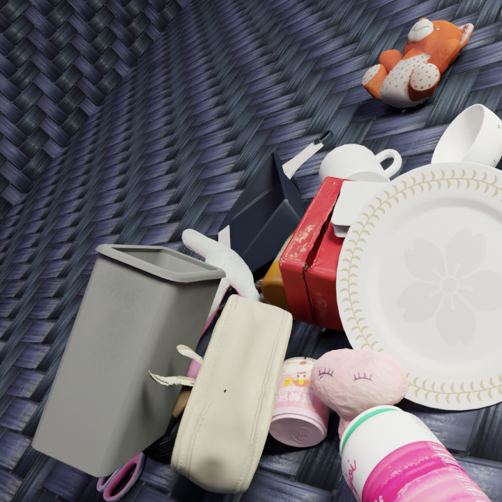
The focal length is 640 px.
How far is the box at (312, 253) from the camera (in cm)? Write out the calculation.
Edges: (327, 177), (325, 328)
True span ≈ 18.5 cm
Span in pixels = √((327 - 325)² + (328 - 177)²) = 151 px
Distance from the camera = focal length × true span / span in pixels = 640 × 18.5 / 151 = 78.4 cm
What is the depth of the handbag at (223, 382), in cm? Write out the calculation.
Edges: (246, 297), (203, 489)
True span ≈ 22.2 cm
Span in pixels = √((246 - 203)² + (489 - 297)²) = 197 px
Distance from the camera = focal length × true span / span in pixels = 640 × 22.2 / 197 = 72.1 cm
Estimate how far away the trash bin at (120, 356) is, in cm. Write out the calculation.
Edges: (169, 248), (84, 472)
True span ≈ 27.2 cm
Span in pixels = √((169 - 84)² + (472 - 248)²) = 240 px
Distance from the camera = focal length × true span / span in pixels = 640 × 27.2 / 240 = 72.5 cm
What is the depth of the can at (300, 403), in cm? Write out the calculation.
Edges: (311, 358), (293, 447)
True span ≈ 10.0 cm
Span in pixels = √((311 - 293)² + (447 - 358)²) = 91 px
Distance from the camera = focal length × true span / span in pixels = 640 × 10.0 / 91 = 70.3 cm
